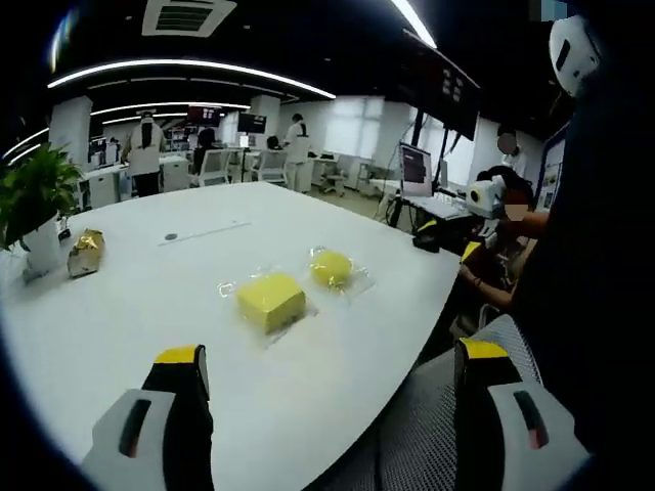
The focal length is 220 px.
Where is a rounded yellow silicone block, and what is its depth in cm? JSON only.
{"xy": [331, 266], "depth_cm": 41.4}
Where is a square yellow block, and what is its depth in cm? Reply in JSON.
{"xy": [271, 302], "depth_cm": 29.2}
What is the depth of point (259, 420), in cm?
16.5
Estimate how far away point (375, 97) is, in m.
4.325
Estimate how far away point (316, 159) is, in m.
4.435
